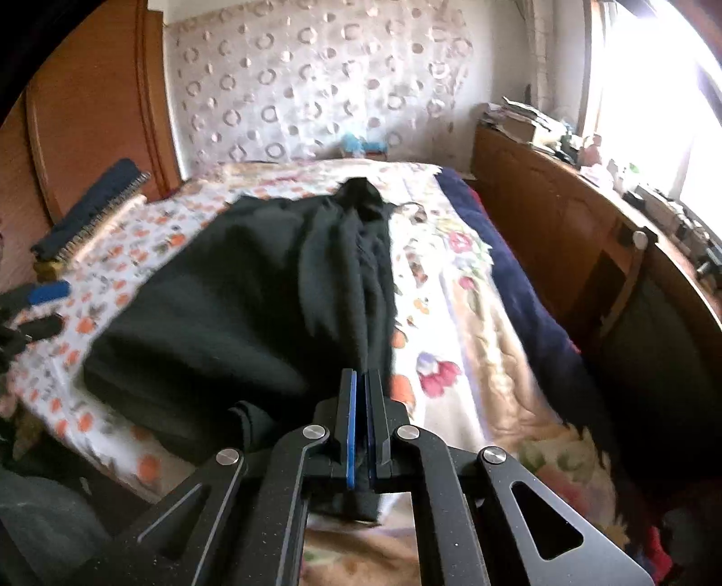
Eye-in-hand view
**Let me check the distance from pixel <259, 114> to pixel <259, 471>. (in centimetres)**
227.0cm

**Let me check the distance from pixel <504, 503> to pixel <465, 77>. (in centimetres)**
231.2cm

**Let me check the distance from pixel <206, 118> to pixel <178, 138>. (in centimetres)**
31.9cm

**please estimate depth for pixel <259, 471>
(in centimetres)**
6.2cm

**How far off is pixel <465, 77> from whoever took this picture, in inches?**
55.7in

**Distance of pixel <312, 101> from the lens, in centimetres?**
160.4cm

